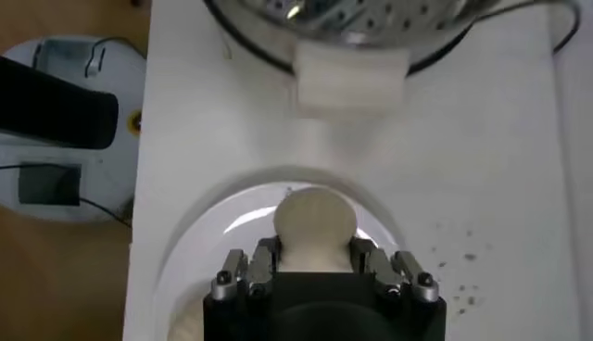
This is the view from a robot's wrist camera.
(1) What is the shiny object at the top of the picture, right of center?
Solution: It is a metal container with small holes in it, like a steamer or colander.
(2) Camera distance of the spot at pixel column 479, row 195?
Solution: 0.418 m
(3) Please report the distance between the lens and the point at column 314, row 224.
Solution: 0.230 m
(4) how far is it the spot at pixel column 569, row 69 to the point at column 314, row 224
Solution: 0.463 m
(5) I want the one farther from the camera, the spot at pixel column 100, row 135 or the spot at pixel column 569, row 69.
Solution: The spot at pixel column 100, row 135
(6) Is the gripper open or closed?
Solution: Closed around a pale object
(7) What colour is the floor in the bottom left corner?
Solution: The floor is brown.
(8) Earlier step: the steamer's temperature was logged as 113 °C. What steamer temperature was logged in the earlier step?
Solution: 113 °C
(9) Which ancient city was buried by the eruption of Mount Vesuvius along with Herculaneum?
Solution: Pompeii
